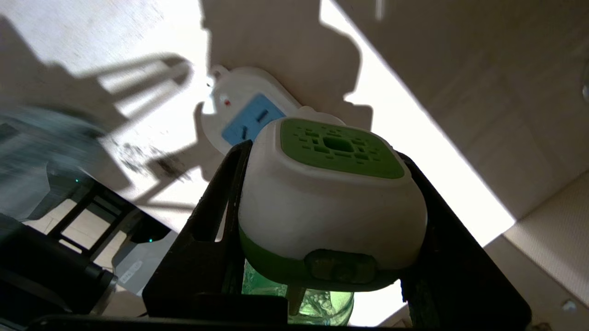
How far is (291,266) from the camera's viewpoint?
7.5 cm

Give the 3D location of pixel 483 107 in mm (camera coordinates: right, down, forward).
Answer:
(137, -42, 214)

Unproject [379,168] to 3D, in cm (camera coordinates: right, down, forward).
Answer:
(2.3, 0.1, 8.2)

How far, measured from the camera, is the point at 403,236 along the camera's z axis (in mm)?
75

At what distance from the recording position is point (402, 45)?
19.3cm

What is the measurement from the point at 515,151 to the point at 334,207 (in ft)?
0.752

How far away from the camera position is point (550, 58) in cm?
20.6

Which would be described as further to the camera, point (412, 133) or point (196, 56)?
point (412, 133)

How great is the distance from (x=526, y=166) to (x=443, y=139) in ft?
0.263

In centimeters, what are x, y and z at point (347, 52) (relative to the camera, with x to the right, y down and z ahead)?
(3.4, -7.2, 19.0)

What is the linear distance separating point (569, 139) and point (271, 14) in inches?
9.74

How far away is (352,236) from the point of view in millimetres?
72

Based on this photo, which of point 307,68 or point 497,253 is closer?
point 307,68

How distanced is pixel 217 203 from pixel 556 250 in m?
0.264

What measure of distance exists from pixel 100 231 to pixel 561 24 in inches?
37.77

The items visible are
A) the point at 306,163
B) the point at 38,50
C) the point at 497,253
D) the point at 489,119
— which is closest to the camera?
the point at 306,163

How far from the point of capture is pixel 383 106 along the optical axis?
206mm

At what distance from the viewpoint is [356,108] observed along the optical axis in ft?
0.672

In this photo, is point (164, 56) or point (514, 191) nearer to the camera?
point (164, 56)

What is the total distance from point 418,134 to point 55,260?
0.467 m

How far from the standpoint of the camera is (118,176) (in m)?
0.210

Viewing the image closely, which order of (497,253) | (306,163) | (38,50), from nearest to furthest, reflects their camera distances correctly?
1. (306,163)
2. (38,50)
3. (497,253)

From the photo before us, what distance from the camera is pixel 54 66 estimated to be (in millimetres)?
177
